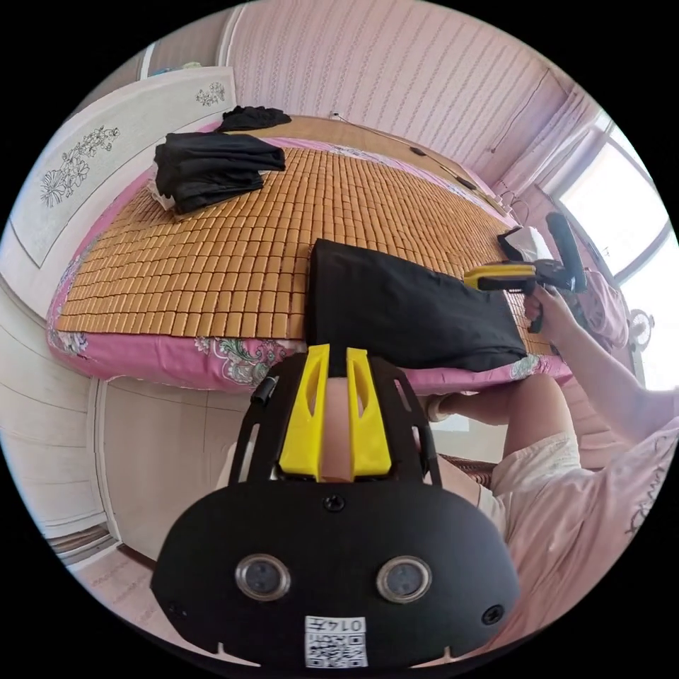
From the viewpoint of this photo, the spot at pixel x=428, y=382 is 36 centimetres away.
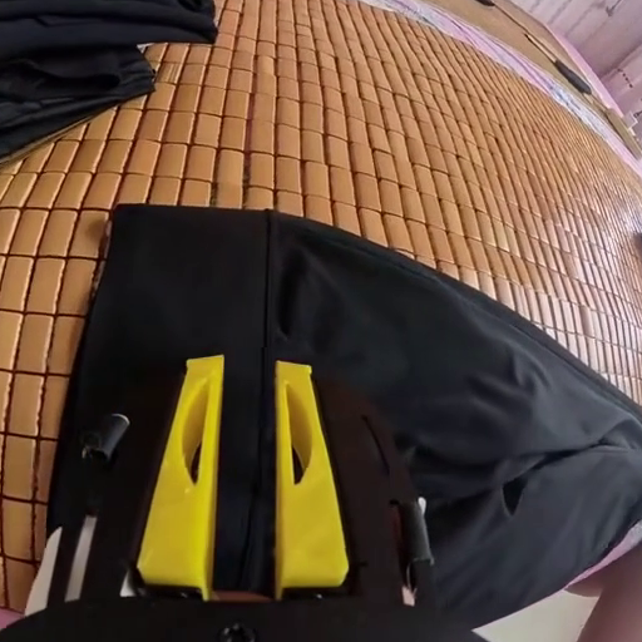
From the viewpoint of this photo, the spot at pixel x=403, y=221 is 31 centimetres away.
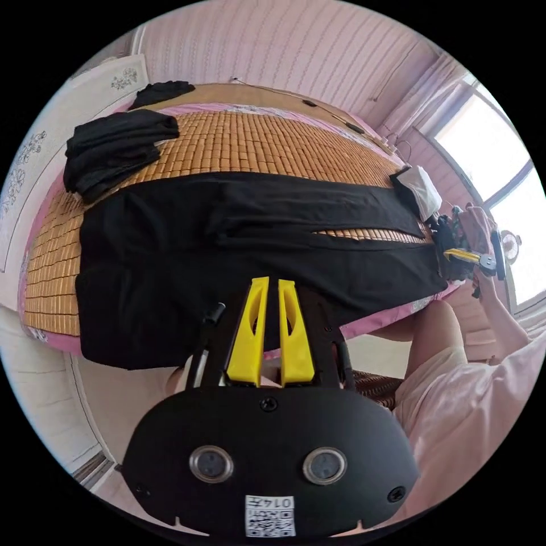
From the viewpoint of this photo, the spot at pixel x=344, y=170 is 46 centimetres away.
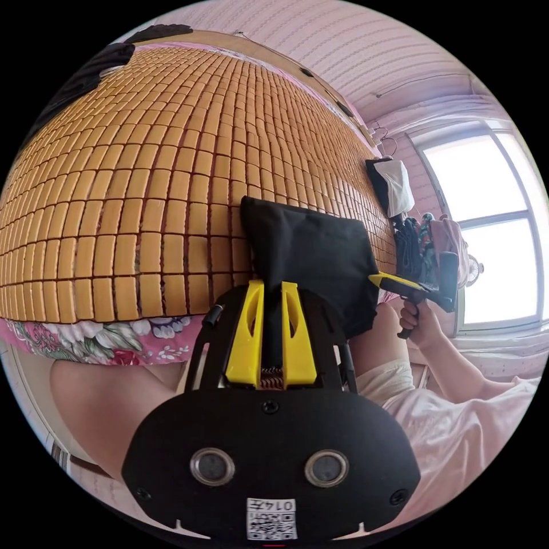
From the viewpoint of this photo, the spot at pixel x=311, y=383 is 6 centimetres away.
